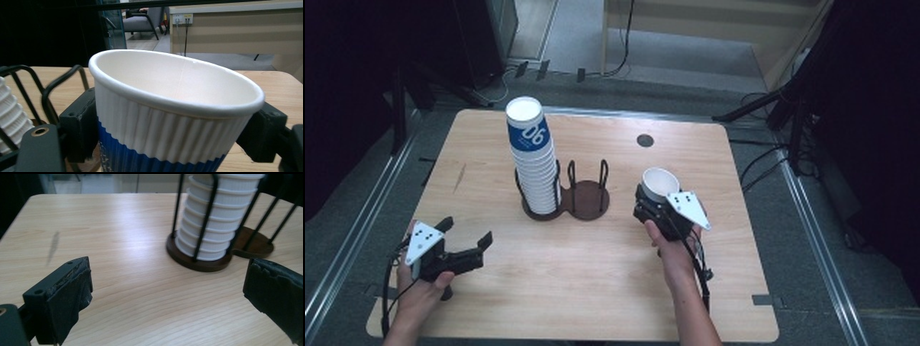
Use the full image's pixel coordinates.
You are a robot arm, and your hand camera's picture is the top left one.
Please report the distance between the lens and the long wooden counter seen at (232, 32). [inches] about 51.5 inches
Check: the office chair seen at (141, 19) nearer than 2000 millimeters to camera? no
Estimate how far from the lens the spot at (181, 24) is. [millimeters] about 1348 millimeters
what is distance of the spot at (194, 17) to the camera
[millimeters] about 1306 millimeters
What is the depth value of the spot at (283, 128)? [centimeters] about 6.5 centimeters
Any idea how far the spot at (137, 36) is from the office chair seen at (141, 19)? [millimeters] about 601 millimeters
